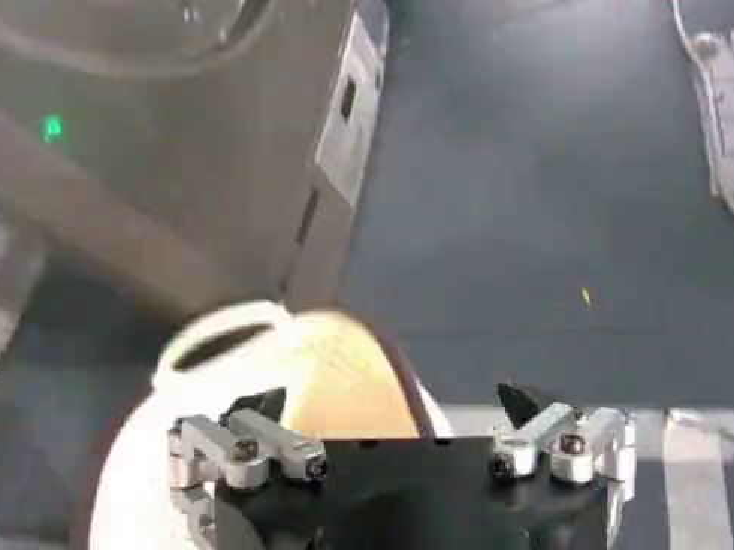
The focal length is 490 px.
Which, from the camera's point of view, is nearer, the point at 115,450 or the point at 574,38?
the point at 115,450

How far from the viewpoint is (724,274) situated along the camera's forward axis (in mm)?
492

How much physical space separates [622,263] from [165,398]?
49.3cm

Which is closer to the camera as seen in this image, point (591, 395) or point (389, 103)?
point (591, 395)

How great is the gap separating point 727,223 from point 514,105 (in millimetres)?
337

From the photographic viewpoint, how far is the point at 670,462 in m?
0.432

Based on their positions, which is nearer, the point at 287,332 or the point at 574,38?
the point at 287,332

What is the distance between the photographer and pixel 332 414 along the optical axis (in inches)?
16.58

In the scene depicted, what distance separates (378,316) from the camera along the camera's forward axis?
662mm

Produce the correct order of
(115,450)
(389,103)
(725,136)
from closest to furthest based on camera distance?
(115,450)
(725,136)
(389,103)

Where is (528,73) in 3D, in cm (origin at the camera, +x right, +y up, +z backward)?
(24.9, 31.0, -75.5)

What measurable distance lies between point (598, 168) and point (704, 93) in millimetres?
156

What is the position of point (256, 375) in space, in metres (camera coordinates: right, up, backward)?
(-0.101, -0.092, -0.451)

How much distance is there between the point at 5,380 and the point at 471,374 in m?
1.009

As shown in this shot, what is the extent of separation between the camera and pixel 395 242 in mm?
710

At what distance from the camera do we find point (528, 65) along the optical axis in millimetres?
763

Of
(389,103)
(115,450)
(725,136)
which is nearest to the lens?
(115,450)

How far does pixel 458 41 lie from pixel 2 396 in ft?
3.753

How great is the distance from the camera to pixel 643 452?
0.444 meters

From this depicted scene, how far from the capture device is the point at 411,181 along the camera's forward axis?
754 millimetres

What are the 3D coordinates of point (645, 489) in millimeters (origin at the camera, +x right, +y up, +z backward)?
(245, -189, -429)

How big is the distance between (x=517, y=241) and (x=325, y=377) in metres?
0.322

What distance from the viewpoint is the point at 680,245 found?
526 millimetres
